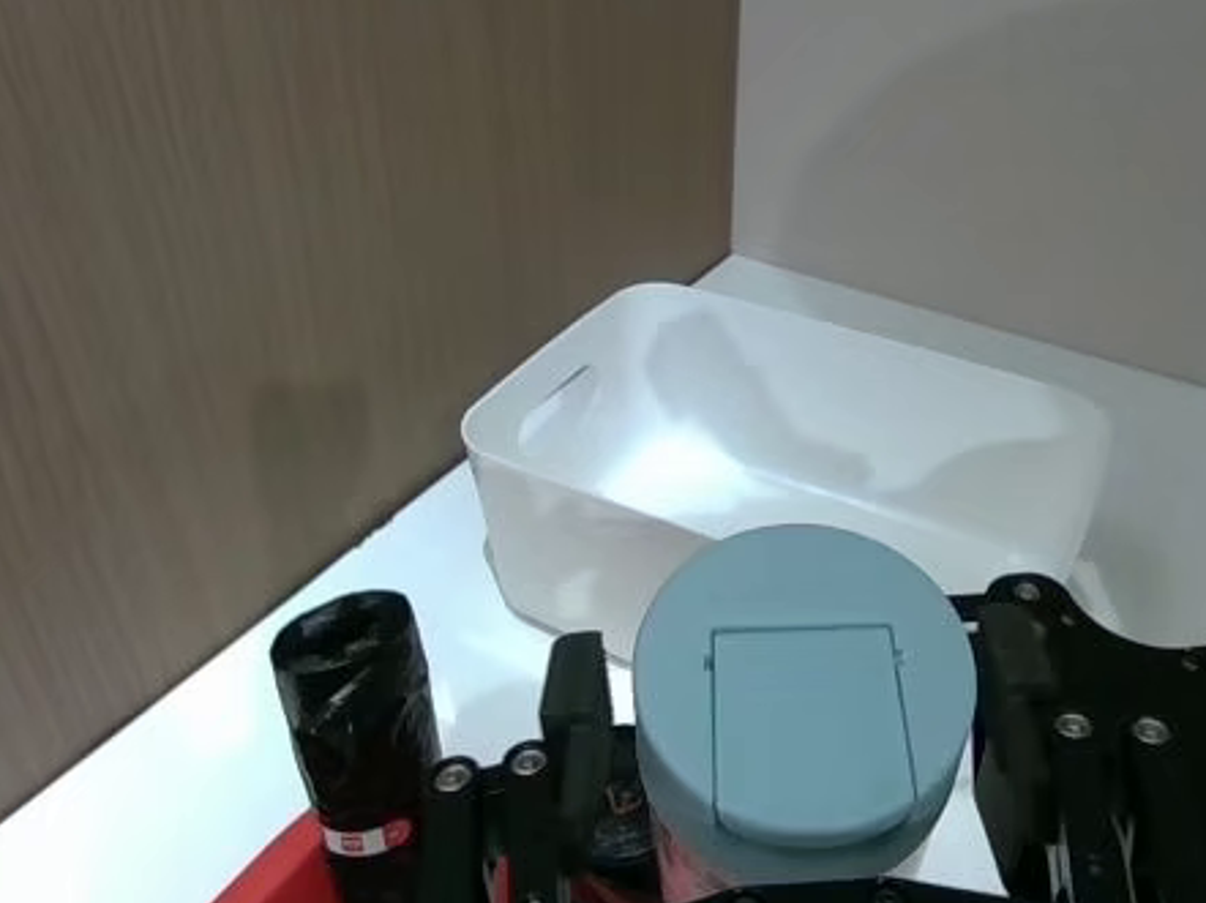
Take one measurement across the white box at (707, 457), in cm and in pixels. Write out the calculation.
Real size ≈ 31.0 cm
Opposite edges: (480, 500), (1068, 391)
Size in the image = √((1068 - 480)² + (500 - 391)²) = 598 px
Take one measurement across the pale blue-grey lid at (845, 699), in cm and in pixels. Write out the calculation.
Real size ≈ 5.1 cm
Opposite edges: (636, 710), (971, 693)
Size in the image = √((971 - 636)² + (710 - 693)²) = 335 px
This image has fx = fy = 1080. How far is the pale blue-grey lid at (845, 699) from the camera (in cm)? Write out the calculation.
Distance from the camera = focal length × real size / size in the image = 1080 × 5.1 / 335 = 16.4 cm
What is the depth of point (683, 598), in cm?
17.6
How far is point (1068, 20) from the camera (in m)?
0.731
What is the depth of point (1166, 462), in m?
0.714
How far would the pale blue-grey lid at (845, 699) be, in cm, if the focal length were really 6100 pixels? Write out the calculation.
Distance from the camera = focal length × real size / size in the image = 6100 × 5.1 / 335 = 92.9 cm
